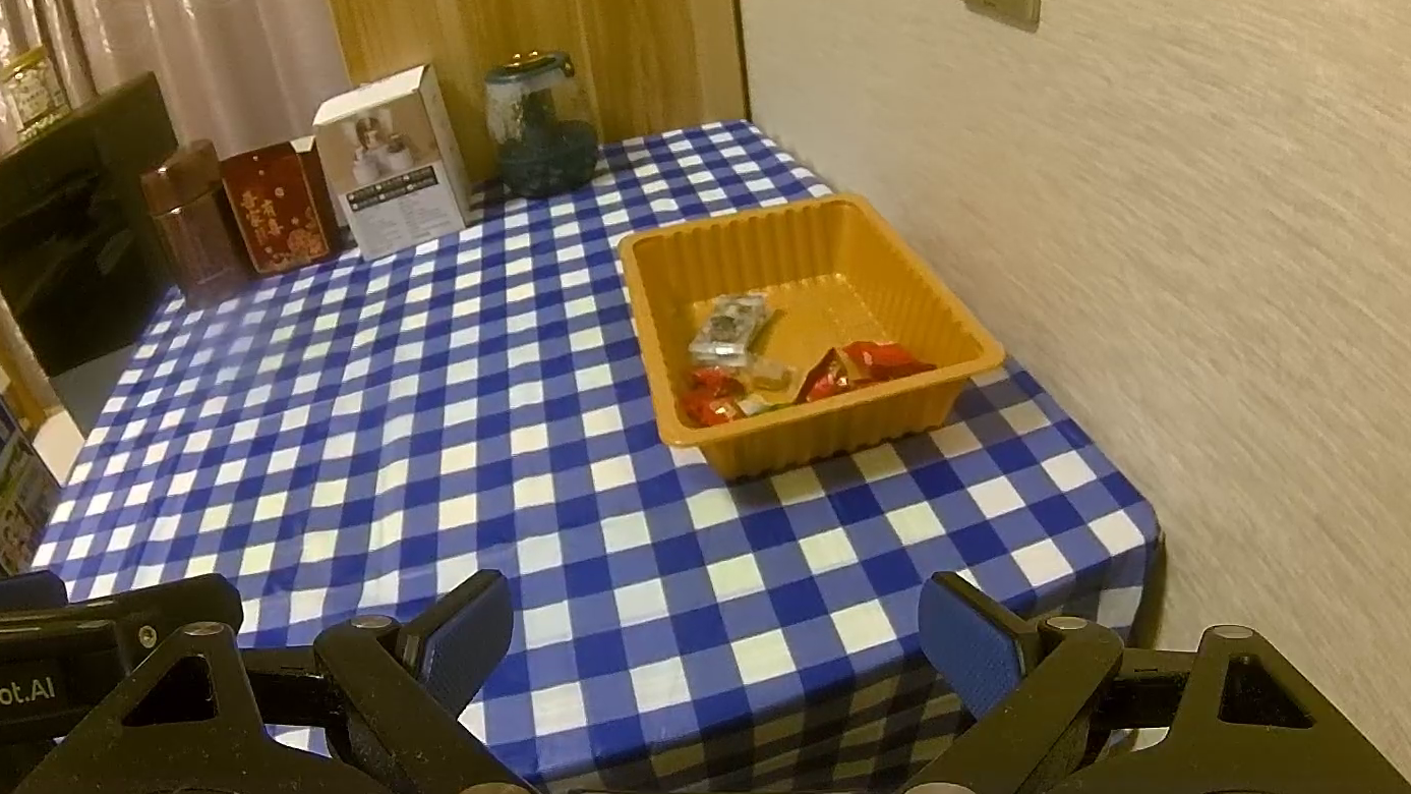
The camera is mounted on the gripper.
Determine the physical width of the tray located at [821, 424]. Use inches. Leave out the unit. 8.5
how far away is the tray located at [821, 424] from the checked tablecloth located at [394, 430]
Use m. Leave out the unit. 0.346
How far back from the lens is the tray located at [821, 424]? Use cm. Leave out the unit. 45.5
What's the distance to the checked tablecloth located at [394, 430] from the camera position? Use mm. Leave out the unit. 579
